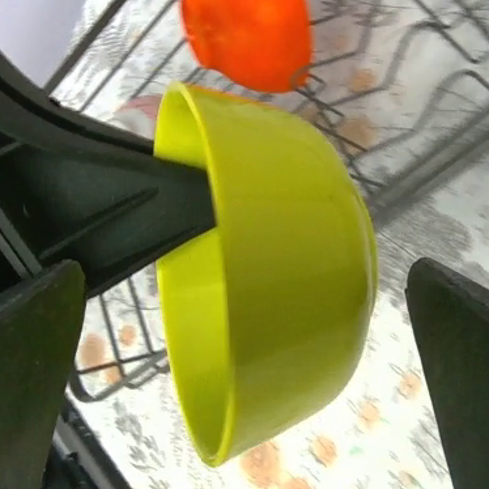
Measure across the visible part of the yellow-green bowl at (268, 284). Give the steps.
Actual span ≈ 9.2 cm
Edges: (263, 104), (270, 436)
Apparent span = √((270 − 263)² + (436 − 104)²) = 332 px
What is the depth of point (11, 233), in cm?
19.2
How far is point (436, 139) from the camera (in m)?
0.357
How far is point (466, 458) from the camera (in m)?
0.110
